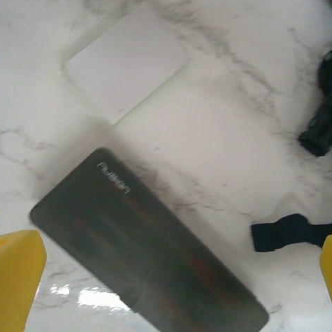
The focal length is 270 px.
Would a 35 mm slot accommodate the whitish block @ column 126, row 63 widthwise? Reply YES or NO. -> NO
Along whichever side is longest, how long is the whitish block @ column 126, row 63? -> It comes to about 75 mm.
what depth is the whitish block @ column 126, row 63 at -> Looks like 198 mm.
